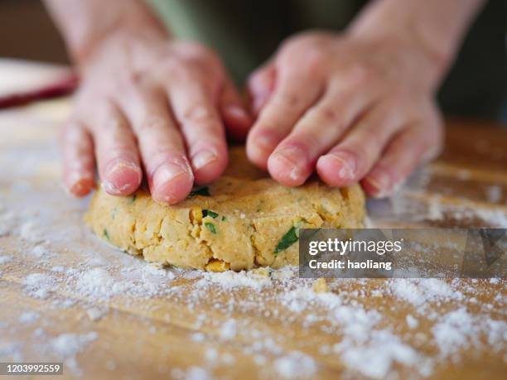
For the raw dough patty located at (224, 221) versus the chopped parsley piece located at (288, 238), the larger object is the raw dough patty.
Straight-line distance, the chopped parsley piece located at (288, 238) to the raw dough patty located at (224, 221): 3.0 cm.
